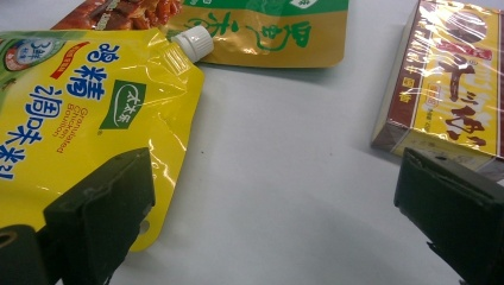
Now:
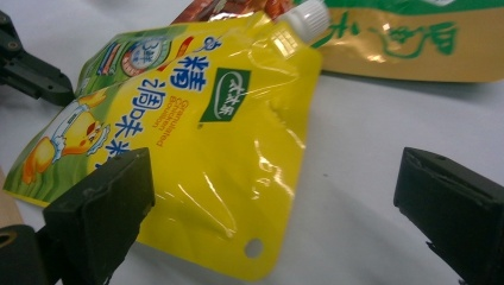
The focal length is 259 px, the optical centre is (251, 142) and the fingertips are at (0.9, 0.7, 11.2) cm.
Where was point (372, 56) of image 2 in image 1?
[247, 49]
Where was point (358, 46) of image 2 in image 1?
[237, 41]
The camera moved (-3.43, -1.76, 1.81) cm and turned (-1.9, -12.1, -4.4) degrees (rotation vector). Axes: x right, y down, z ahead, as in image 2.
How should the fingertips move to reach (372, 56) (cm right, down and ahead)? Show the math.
In image 1: (247, 49)
Lens distortion: small
Corrected for the turn = (247, 49) rotated by (1.9, 12.1, 4.4) degrees = (310, 39)
Parallax in x = 310 − 372 = -62 px
Pixels from centre = 310 − 251 = 59 px
Depth = (focal length × move right − pixels from centre × move ahead) / parallax = (259 × (-3.43) − 59 × 1.81) / (-62) = (-888.37 − 106.79) / (-62) = -995.16 / (-62) = 16.1 cm
Right of the camera = (x − centre x) × depth / focal length = (372 − 251) × 16.1 / 259 = 7.5 cm
Down from the camera = (y − centre y) × depth / focal length = (56 − 142) × 16.1 / 259 = -5.3 cm
Offset = (right, down, depth) − fingertips = (7.5, -5.3, 16.1) − (0.9, 0.7, 11.2) = (6.6, -6.0, 4.9) cm
Is that point where the fingertips would close? no
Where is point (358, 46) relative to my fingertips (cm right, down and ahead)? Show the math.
In image 1: (237, 41)
Lens distortion: small
Corrected for the turn = (237, 41) rotated by (1.9, 12.1, 4.4) degrees = (301, 31)
Parallax in x = 301 − 358 = -57 px
Pixels from centre = 301 − 251 = 50 px
Depth = (focal length × move right − pixels from centre × move ahead) / parallax = (259 × (-3.43) − 50 × 1.81) / (-57) = (-888.37 − 90.5) / (-57) = -978.87 / (-57) = 17.2 cm
Right of the camera = (x − centre x) × depth / focal length = (358 − 251) × 17.2 / 259 = 7.1 cm
Down from the camera = (y − centre y) × depth / focal length = (46 − 142) × 17.2 / 259 = -6.4 cm
Offset = (right, down, depth) − fingertips = (7.1, -6.4, 17.2) − (0.9, 0.7, 11.2) = (6.2, -7.1, 6.0) cm
Is that point where the fingertips would close? no
